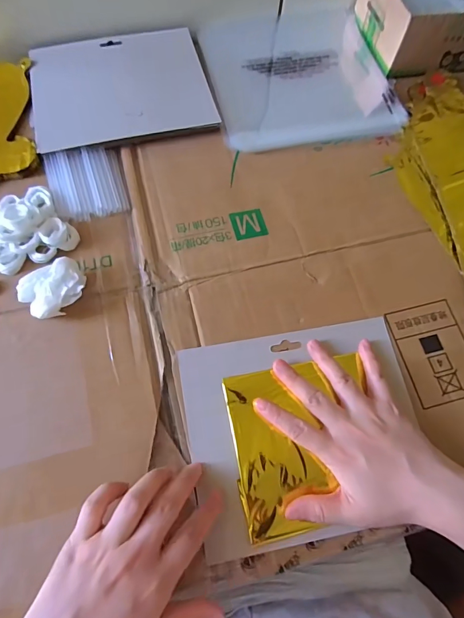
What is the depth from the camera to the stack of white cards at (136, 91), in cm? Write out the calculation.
Edge pixels: (31, 102), (205, 75)
Real size across the view ~ 20.2 cm
Size in the image = sqrt((205 - 31)**2 + (102 - 75)**2) = 176 px
Focal length ~ 380 px
Depth = focal length * real size / size in the image = 380 * 20.2 / 176 = 43.6 cm
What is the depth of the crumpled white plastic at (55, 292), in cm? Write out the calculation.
Edge pixels: (18, 301), (80, 268)
Real size across the view ~ 6.1 cm
Size in the image = sqrt((80 - 18)**2 + (301 - 268)**2) = 70 px
Depth = focal length * real size / size in the image = 380 * 6.1 / 70 = 33.1 cm
